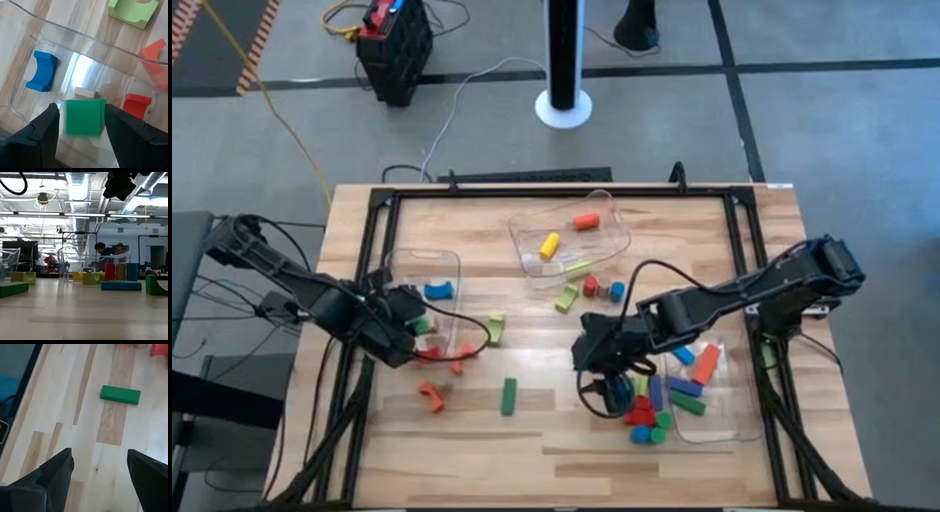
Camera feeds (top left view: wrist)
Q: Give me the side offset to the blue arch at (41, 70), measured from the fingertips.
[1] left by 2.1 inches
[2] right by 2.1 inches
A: [1]
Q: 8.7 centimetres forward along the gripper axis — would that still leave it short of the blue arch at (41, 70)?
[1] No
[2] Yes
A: [2]
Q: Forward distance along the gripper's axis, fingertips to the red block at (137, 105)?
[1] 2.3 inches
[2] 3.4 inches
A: [2]
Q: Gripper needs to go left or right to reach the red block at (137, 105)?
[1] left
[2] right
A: [2]
